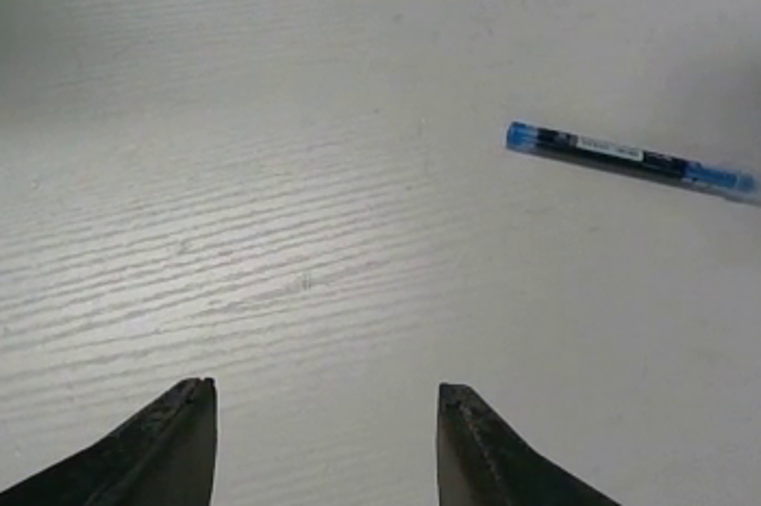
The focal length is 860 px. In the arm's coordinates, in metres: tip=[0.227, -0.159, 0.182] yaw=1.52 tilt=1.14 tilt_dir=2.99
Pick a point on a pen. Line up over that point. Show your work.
Pen: at (733, 185)
Spot straight below the gripper: (237, 465)
Offset right in the image ≈ 0.211 m
Offset up in the image ≈ 0.124 m
Image right, in the arm's axes = (cos(yaw), sin(yaw)) = (cos(1.52), sin(1.52)) = (0.051, 0.999)
Image up, in the arm's axes = (-sin(yaw), cos(yaw)) = (-0.999, 0.051)
Move = offset right × image right + offset up × image up = 0.211 × (0.051, 0.999) + 0.124 × (-0.999, 0.051) = (-0.113, 0.217) m
Target = tip + move = (0.227, -0.159) + (-0.113, 0.217) = (0.114, 0.058) m
Length of the move = √((-0.113)² + 0.217²) = 0.245 m
Lined up to begin with (within 0.02 m)? 0.245 ≥ 0.02, so no
